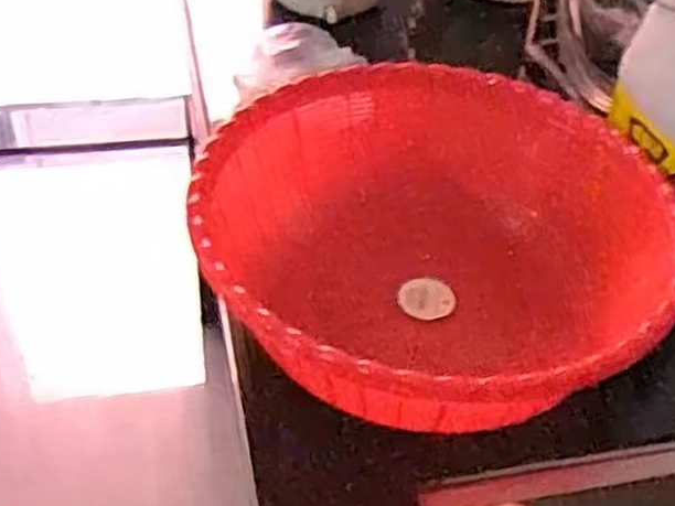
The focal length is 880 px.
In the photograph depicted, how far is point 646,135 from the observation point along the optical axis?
691 mm

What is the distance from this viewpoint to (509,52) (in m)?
1.167

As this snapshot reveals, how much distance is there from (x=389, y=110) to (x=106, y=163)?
60.31 inches

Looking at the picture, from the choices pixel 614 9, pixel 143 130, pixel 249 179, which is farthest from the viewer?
pixel 143 130

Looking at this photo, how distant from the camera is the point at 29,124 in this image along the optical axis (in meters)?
2.289

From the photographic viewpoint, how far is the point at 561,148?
2.434 feet

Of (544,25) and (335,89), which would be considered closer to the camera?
(335,89)

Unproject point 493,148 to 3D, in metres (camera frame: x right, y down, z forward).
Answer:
(0.137, -0.092, 0.762)

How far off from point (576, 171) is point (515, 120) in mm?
69

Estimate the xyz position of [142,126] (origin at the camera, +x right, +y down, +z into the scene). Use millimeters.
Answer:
(-502, -328, 2301)

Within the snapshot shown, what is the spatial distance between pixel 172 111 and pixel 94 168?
0.264m

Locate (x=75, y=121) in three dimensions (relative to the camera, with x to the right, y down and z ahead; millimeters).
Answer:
(-683, -343, 2334)

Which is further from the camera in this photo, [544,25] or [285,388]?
[544,25]

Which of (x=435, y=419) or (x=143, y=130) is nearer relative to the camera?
(x=435, y=419)

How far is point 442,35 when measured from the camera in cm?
117.6

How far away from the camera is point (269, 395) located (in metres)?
0.611

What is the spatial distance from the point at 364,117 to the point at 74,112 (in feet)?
5.719

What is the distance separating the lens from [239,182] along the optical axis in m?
0.686

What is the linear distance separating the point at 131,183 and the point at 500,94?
1.568 metres

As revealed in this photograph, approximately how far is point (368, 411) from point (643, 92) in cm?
36.1

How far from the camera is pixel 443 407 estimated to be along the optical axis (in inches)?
22.66

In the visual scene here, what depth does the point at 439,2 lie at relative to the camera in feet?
3.738

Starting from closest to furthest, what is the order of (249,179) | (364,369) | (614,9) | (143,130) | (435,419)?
(364,369) < (435,419) < (249,179) < (614,9) < (143,130)
